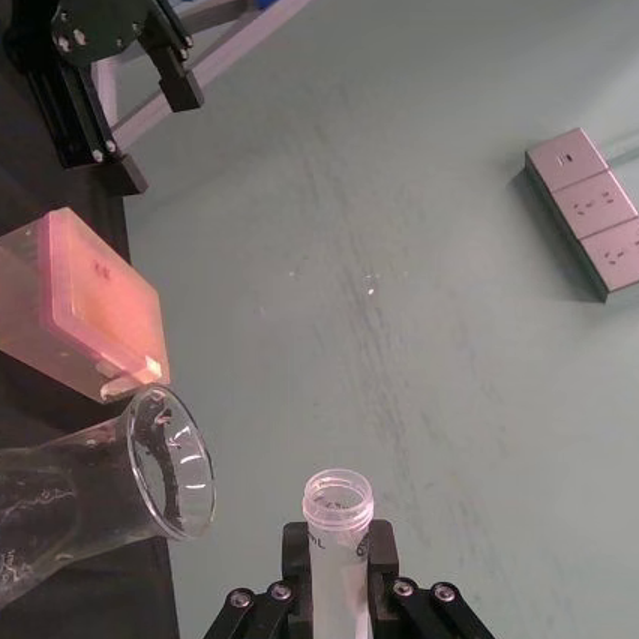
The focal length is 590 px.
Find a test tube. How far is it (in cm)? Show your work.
Position in the image: (338, 582)
Edge pixels: (311, 564), (366, 564)
Size in pixels = 366 - 311 = 55 px
Actual size ≈ 1.4 cm
Depth = focal length × actual size / size in pixels = 590 × 1.4 / 55 = 15.0 cm
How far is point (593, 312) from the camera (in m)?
0.776
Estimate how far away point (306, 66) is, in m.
1.083
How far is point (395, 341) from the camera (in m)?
0.838
